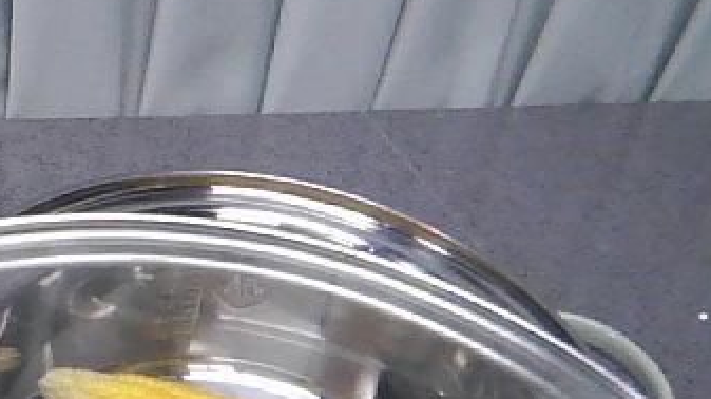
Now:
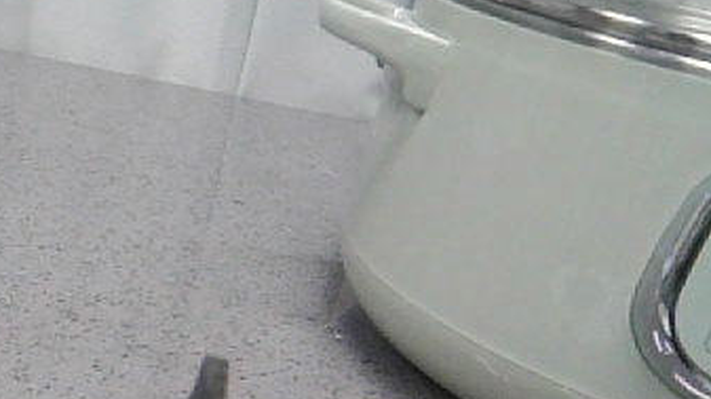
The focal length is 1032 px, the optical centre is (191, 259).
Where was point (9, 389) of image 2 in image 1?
out of view
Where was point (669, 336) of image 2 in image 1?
out of view
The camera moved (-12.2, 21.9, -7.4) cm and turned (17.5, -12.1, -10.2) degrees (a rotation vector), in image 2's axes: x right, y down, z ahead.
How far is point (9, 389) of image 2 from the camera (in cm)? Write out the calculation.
Match in image 1: out of view, so can't triangulate
Depth by eye ~ 31.2 cm
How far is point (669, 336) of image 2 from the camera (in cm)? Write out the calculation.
Match in image 1: out of view, so can't triangulate
Depth by eye ~ 28.5 cm
